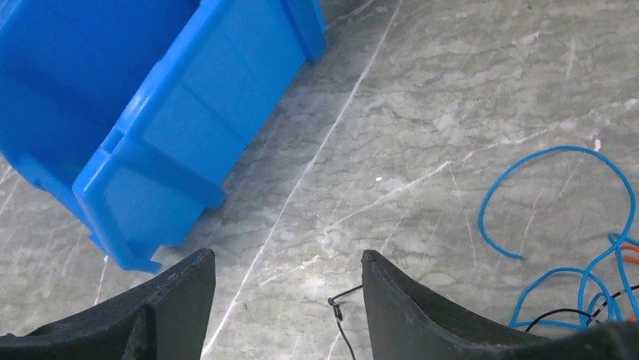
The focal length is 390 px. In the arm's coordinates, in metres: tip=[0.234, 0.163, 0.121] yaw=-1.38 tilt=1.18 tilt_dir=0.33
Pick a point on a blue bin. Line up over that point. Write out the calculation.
Blue bin: pixel (118, 88)
Where the gripper would land: (348, 283)
Offset right in the picture: about -0.187 m
Offset up in the picture: about 0.166 m
Picture right, in the arm's axes = (cos(yaw), sin(yaw)) = (cos(-1.38), sin(-1.38)) = (0.190, -0.982)
Picture up, in the arm's axes = (-sin(yaw), cos(yaw)) = (0.982, 0.190)
Move = offset right * picture right + offset up * picture up = -0.187 * (0.190, -0.982) + 0.166 * (0.982, 0.190) = (0.127, 0.215) m
New position = tip + move = (0.234, 0.163) + (0.127, 0.215) = (0.361, 0.378) m
Length of the move = sqrt(0.127^2 + 0.215^2) = 0.250 m
Lined up already (within 0.02 m)? 0.250 >= 0.02, so no
